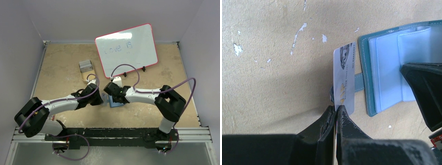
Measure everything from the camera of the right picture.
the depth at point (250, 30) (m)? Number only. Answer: 0.12
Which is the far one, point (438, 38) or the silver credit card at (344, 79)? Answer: point (438, 38)
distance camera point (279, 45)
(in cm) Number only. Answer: 13
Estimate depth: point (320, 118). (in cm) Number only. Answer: 10
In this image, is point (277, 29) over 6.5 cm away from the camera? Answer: Yes
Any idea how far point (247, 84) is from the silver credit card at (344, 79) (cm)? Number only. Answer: 8
